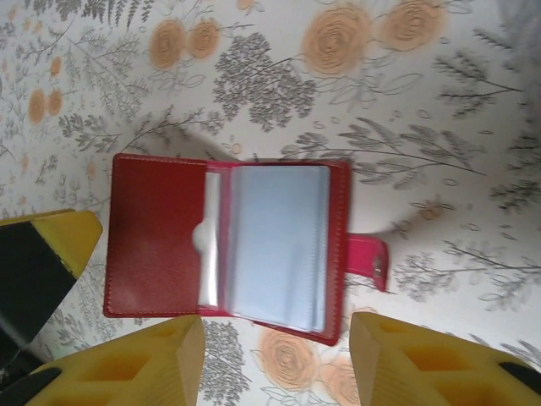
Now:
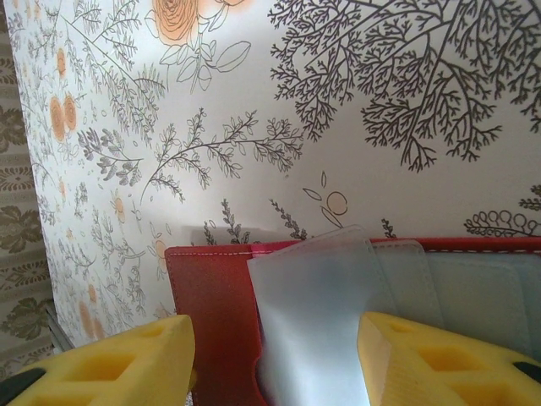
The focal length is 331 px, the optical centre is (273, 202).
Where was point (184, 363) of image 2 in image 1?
on the gripper
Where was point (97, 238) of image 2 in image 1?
[59, 198]
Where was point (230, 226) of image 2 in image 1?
hidden
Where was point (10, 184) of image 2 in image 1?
out of view
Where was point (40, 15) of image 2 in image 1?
[42, 31]
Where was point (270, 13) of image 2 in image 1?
[216, 65]
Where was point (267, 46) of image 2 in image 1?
[213, 79]
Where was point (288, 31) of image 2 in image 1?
[223, 74]
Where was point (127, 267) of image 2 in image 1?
hidden
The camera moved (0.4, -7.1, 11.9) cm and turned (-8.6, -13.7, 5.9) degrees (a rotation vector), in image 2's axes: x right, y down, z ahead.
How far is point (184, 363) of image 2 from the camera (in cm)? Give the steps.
Match in image 1: it moves with the camera, so can't triangulate
Depth ≈ 8.5 cm
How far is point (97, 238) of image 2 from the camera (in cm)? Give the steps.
Match in image 1: (59, 198)
Lens distortion: small
With the camera's turn undone = (59, 198) rotated by (8.6, 13.7, -5.9) degrees = (155, 167)
Disparity in y = 167 - 238 = -71 px
Pixels from centre = 167 - 202 = -35 px
Depth = (focal length * move down - pixels from centre * move ahead) / disparity = (331 * (-7.1) - (-35) * 11.9) / (-71) = (-2350.1 - (-416.5)) / (-71) = -1933.6 / (-71) = 27.2 cm
